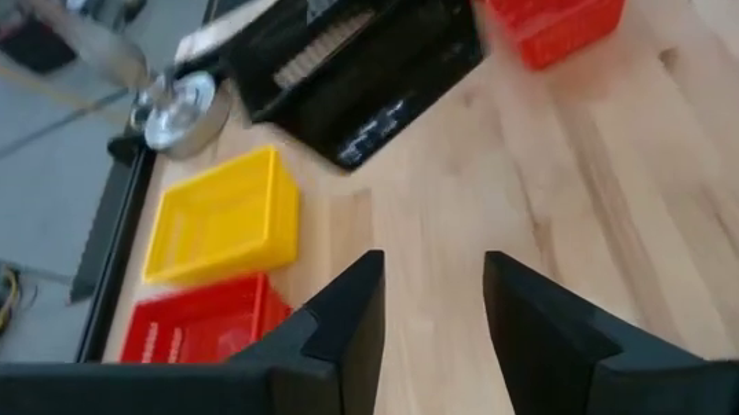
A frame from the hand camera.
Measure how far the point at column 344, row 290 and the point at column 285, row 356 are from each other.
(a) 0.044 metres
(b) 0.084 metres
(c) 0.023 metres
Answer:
(c) 0.023 metres
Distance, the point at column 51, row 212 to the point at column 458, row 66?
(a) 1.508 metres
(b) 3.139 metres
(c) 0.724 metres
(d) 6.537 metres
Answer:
(b) 3.139 metres
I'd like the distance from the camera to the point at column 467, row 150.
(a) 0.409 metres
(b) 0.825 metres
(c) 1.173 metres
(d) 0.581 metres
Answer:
(a) 0.409 metres
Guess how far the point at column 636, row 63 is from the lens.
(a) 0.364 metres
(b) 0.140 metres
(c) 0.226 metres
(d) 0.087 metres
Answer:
(a) 0.364 metres
